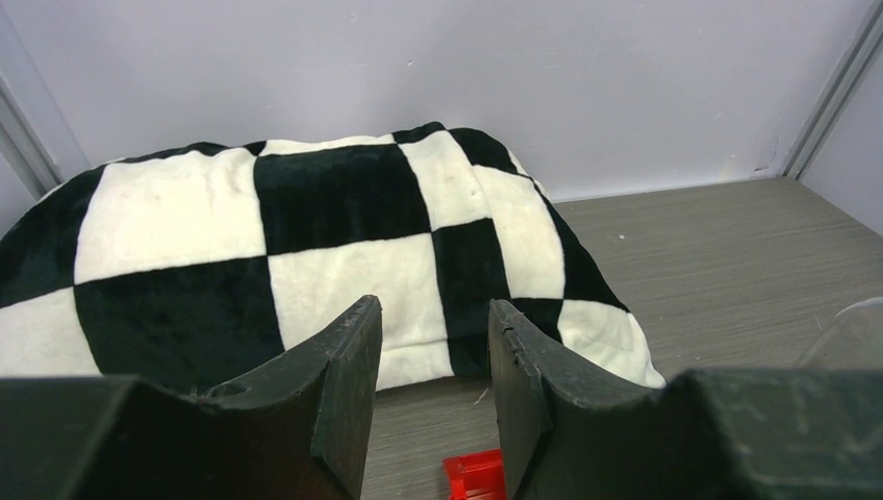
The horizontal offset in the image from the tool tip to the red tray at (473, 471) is 3.0 cm right.
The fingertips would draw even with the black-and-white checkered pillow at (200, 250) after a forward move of 16.0 cm.
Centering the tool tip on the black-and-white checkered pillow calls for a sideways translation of 19.9 cm left.
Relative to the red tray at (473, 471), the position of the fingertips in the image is higher.
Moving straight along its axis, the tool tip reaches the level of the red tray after 1.9 cm.
